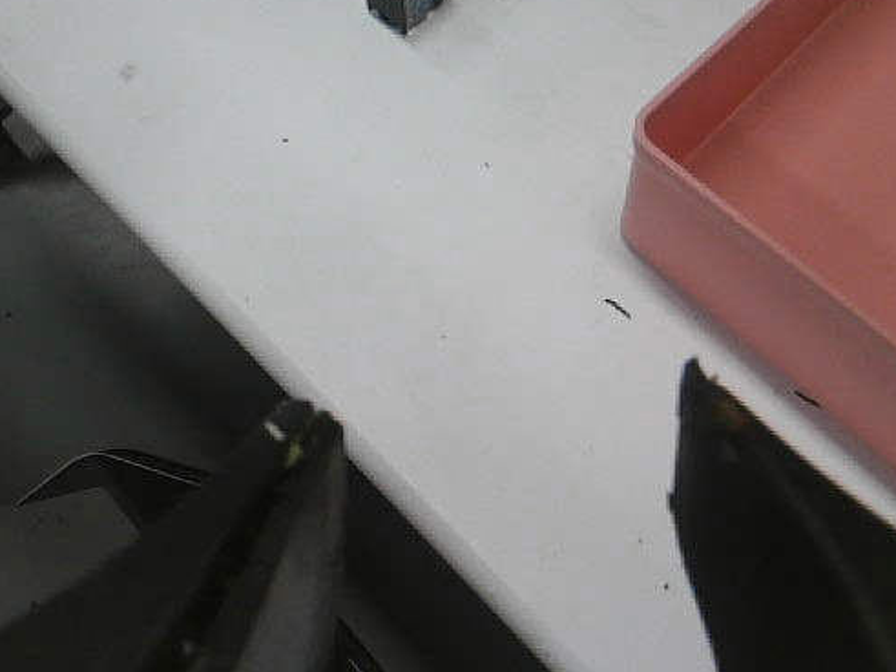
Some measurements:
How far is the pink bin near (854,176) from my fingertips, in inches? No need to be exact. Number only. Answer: 16
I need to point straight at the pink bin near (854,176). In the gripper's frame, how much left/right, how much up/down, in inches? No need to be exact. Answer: 7 right, 3 down
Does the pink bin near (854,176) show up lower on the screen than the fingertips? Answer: no
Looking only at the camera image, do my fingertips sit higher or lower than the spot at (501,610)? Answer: higher
